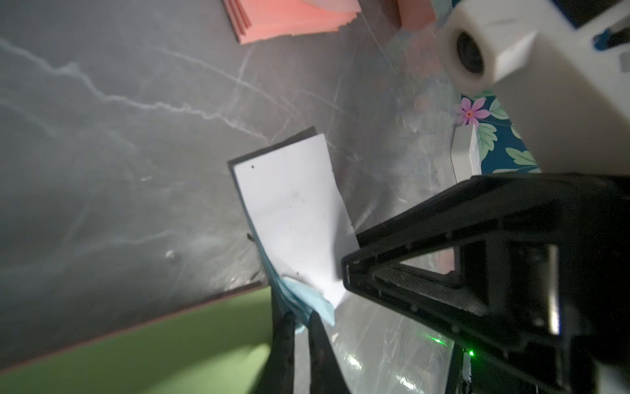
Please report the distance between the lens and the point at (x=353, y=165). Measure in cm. 13.3 cm.
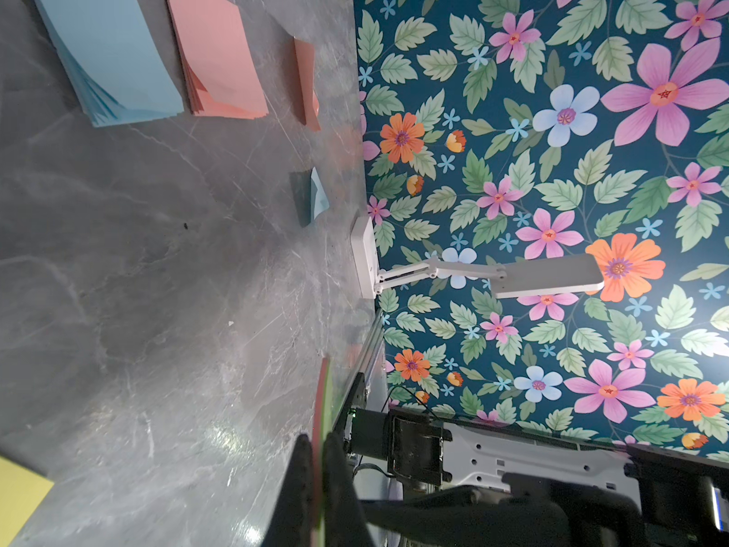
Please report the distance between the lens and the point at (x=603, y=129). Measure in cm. 56.5 cm.
